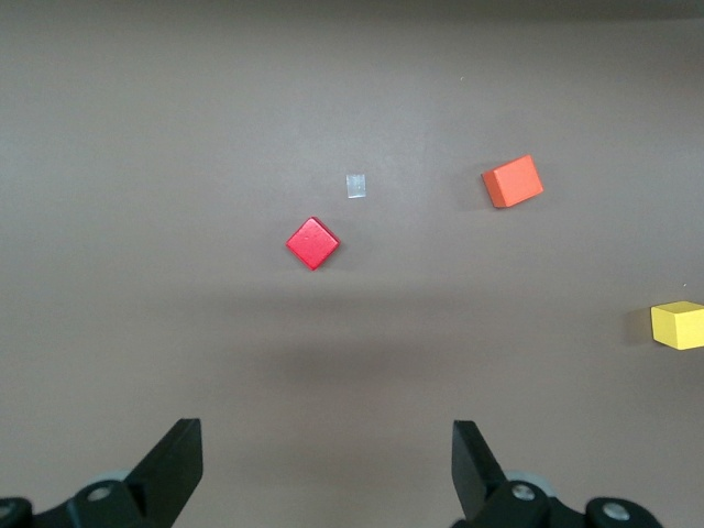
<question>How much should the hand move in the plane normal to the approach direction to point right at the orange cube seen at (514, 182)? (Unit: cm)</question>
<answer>It's 20.4cm to the right and 13.7cm up in the gripper's frame.</answer>
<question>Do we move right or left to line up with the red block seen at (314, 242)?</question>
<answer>Easy: left.</answer>
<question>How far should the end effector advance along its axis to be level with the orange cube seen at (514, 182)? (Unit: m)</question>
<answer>Estimated 0.371m.</answer>
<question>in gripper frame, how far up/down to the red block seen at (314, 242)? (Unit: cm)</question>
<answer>For the arm to point straight at the red block seen at (314, 242), its up/down shift in the gripper frame is 6.2cm up.</answer>
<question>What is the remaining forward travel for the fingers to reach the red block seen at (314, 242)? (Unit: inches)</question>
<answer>Roughly 14.6in.</answer>
